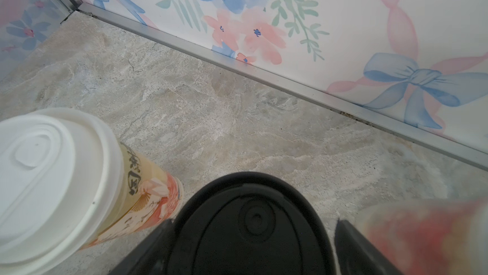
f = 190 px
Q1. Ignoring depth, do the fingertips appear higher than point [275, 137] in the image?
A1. no

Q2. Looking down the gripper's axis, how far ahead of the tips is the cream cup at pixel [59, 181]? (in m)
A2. 0.012 meters

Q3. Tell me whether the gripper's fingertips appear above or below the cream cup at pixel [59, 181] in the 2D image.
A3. below

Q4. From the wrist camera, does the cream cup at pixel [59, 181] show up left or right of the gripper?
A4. left

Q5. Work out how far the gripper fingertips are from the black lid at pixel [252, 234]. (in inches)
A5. 0.3 inches

